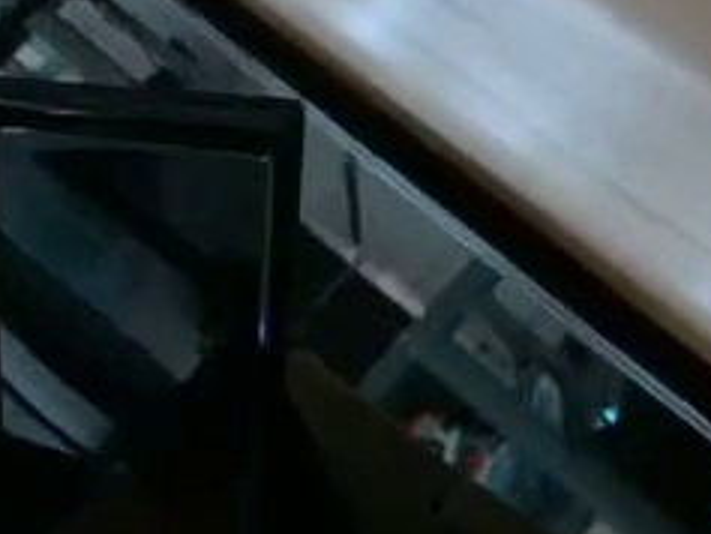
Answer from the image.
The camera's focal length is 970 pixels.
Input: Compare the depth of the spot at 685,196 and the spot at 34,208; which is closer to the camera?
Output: spot at 34,208
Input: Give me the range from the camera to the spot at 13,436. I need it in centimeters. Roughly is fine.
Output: 12
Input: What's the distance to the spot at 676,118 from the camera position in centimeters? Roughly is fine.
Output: 30
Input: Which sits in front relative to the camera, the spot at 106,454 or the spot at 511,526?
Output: spot at 511,526
